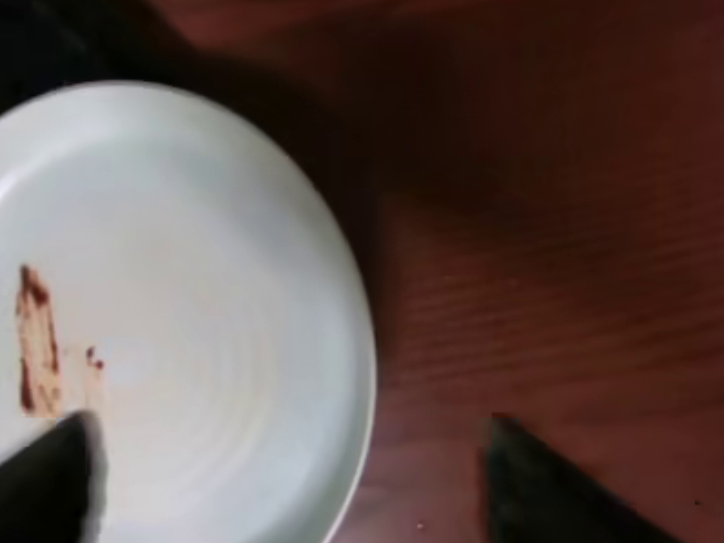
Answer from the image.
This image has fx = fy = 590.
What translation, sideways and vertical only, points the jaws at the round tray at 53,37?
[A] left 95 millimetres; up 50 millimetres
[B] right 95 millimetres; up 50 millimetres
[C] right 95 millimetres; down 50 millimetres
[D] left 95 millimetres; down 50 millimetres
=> [A]
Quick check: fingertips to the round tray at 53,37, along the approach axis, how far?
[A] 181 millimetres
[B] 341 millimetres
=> [A]
